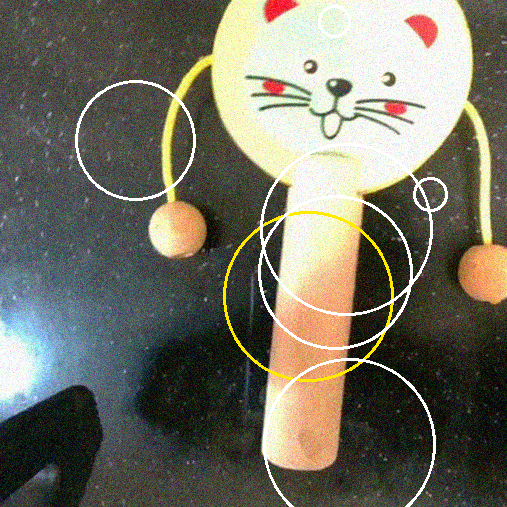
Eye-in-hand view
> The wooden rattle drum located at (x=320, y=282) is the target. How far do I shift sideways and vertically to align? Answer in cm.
0.0 cm to the right, 2.8 cm up
